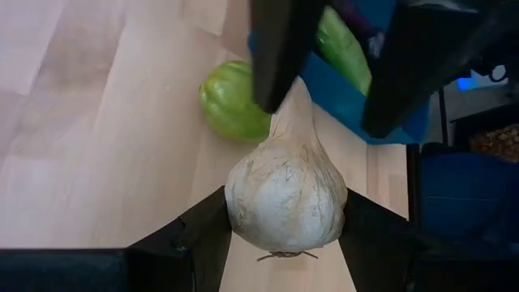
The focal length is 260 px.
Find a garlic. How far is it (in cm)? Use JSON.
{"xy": [285, 186], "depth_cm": 7.7}
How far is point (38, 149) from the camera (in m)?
0.200
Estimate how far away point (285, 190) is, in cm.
7.7
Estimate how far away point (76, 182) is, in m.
0.207
